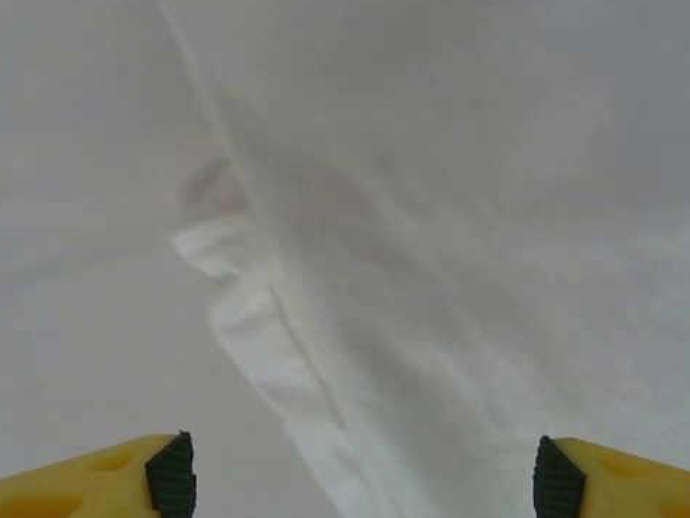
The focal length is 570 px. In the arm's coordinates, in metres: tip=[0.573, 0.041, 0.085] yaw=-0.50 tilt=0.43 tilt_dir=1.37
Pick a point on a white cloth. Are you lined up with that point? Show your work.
White cloth: at (522, 216)
Where the gripper would land: (395, 369)
Error right in the image ~ 0.033 m
Error up in the image ~ 0.042 m
Image right, in the arm's axes = (cos(yaw), sin(yaw)) = (cos(-0.50), sin(-0.50)) = (0.878, -0.479)
Image up, in the arm's axes = (-sin(yaw), cos(yaw)) = (0.479, 0.878)
Move = error right * image right + error up * image up = 0.033 * (0.878, -0.479) + 0.042 * (0.479, 0.878) = (0.049, 0.021) m
New position = tip + move = (0.573, 0.041) + (0.049, 0.021) = (0.622, 0.062) m
Length of the move = sqrt(0.049**2 + 0.021**2) = 0.053 m
Lined up (within 0.02 m)? 0.053 >= 0.02, so no
